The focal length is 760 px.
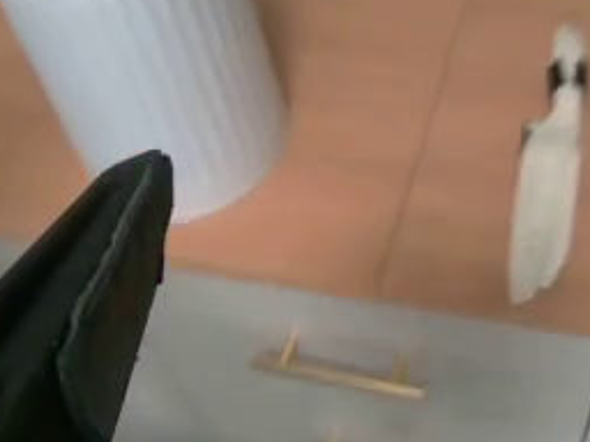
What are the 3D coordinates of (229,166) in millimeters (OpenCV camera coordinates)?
(-45, -39, 556)

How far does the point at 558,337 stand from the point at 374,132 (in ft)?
0.708

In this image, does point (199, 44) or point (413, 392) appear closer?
point (199, 44)

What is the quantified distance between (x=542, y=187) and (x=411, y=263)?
112 mm

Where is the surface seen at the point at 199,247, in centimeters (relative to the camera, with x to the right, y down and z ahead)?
(-6.7, 1.9, 56.6)

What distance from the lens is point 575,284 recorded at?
1.623ft

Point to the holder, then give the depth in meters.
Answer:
(141,35), 0.451 meters

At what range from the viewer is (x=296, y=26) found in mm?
708

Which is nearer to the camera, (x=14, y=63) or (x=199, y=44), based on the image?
(x=199, y=44)

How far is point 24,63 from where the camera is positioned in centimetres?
73.1

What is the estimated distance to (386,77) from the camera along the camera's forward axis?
647mm

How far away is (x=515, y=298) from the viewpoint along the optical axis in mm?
494

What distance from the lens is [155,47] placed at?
459 mm

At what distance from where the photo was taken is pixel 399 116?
0.615 metres

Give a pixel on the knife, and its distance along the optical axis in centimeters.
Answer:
[549,173], 53.5 centimeters

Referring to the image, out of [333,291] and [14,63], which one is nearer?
[333,291]

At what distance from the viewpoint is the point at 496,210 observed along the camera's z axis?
1.775 feet

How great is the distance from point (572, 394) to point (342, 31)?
0.383 metres

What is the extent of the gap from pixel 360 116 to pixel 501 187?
13.6cm
